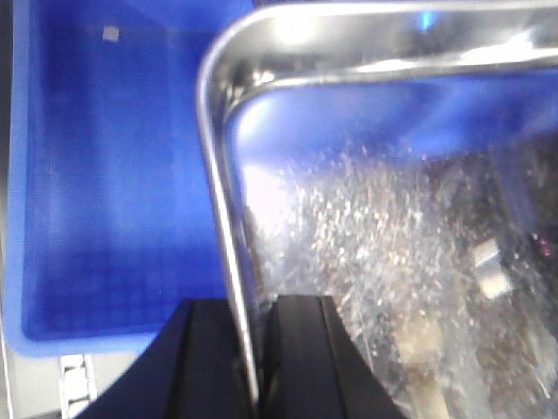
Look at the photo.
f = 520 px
Find the shallow silver stainless-steel tray and give the pixel. -> (397, 256)
Estimate the distance that separates the surface at (30, 261) and the rectangular blue plastic bin at (111, 160). No need to be exact. Say it as you would aloud. -> Six inches.
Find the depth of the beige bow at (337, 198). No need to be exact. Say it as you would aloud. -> No beige bow visible.
